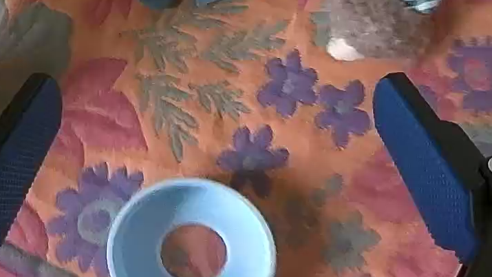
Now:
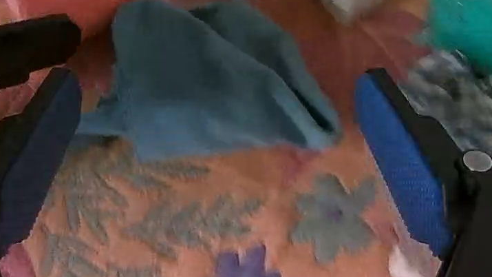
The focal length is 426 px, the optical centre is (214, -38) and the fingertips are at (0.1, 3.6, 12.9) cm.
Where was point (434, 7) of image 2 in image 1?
out of view
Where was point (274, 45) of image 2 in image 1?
out of view
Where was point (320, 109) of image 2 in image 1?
out of view
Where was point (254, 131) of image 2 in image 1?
out of view
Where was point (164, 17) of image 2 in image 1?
out of view
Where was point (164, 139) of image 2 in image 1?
out of view
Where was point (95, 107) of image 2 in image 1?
out of view
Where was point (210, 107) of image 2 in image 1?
out of view
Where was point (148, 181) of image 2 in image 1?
[208, 21]
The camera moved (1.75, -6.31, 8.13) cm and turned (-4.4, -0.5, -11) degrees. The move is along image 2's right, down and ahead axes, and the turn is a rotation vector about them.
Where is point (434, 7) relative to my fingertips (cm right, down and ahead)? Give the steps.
Same point in image 1: out of view, so can't triangulate
Estimated depth ≈ 15.0 cm
Right of the camera ≈ 8.6 cm
Down from the camera ≈ 1.8 cm
From the fingertips = (right, down, depth) - fingertips = (8.6, 1.8, 15.0) - (0.1, 3.6, 12.9) = (8.5, -1.8, 2.1) cm
Between the fingers? no
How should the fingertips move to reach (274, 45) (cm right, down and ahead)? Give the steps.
Same point in image 1: out of view, so can't triangulate
Estimated depth ≈ 13.9 cm
Right of the camera = (x - centre x) · depth / focal length = (274 - 214) · 13.9 / 426 = 2.0 cm
Down from the camera = (y - centre y) · depth / focal length = (45 - (-38)) · 13.9 / 426 = 2.7 cm
From the fingertips = (right, down, depth) - fingertips = (2.0, 2.7, 13.9) - (0.1, 3.6, 12.9) = (1.9, -0.9, 1.0) cm
Between the fingers? maybe
